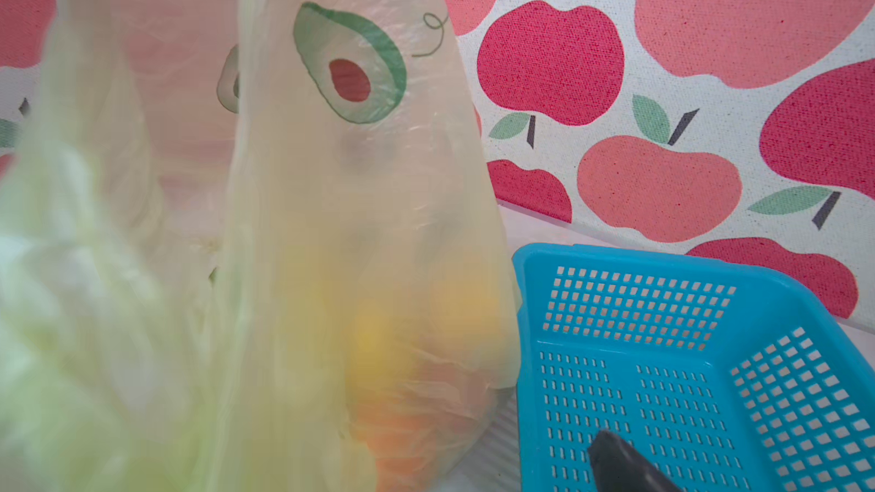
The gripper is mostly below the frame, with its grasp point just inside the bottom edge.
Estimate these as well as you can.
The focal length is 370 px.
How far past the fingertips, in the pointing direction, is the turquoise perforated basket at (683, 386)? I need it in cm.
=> That'd be 21.9cm.
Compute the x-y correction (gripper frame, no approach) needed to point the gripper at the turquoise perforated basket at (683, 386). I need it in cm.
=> It's 27.6cm right and 19.8cm down.
